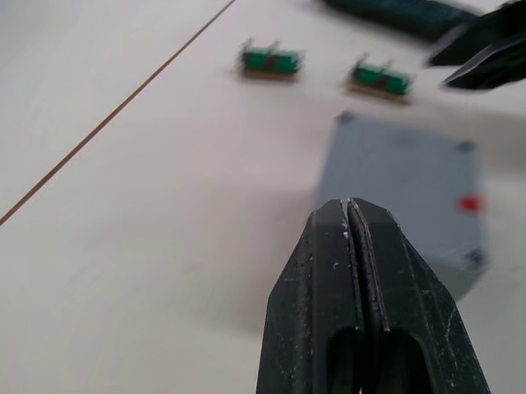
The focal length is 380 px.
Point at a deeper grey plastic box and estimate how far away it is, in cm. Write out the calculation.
Pixel: (417, 174)
Edges: (322, 177), (480, 226)
Size in the image = √((480 - 322)² + (226 - 177)²) = 165 px
Actual size ≈ 7.1 cm
Depth = focal length × actual size / size in the image = 380 × 7.1 / 165 = 16.4 cm
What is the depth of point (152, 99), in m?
0.264
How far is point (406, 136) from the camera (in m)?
0.194
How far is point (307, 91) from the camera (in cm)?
29.5
